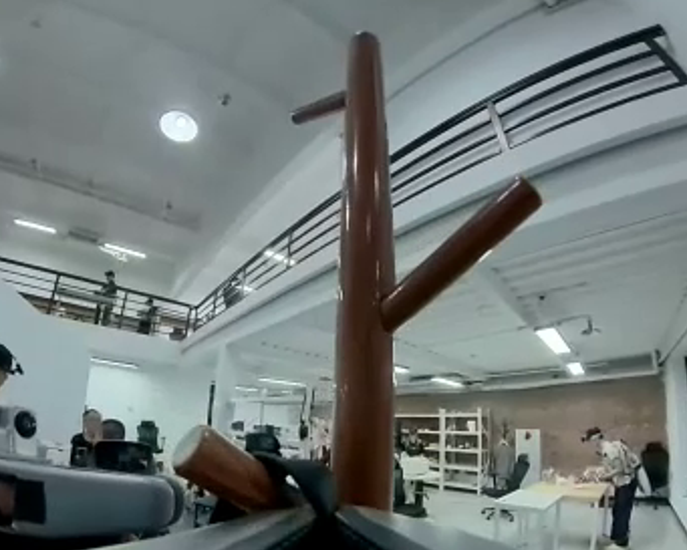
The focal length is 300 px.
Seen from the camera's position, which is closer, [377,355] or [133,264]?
[377,355]

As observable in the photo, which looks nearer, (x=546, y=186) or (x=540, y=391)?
(x=546, y=186)

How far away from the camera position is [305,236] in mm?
3805

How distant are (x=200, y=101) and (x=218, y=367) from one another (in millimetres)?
4219

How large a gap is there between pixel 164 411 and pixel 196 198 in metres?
4.91

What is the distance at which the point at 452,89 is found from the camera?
111.63 inches

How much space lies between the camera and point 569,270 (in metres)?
2.42

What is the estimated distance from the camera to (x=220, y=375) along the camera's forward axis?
4042 mm

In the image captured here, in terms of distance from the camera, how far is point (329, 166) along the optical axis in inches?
183.88

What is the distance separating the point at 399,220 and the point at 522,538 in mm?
4228

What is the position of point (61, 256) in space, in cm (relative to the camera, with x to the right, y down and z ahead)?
(-813.7, -102.9, 716.3)

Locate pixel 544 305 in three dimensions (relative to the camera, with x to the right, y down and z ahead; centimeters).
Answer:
(220.5, 23.4, 301.4)

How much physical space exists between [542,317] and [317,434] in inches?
115.49

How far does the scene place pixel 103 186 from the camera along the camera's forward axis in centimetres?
590.3

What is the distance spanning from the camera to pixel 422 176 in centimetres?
259.7

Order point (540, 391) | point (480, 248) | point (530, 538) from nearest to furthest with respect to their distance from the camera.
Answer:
point (480, 248), point (530, 538), point (540, 391)

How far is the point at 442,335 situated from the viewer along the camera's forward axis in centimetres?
411.1

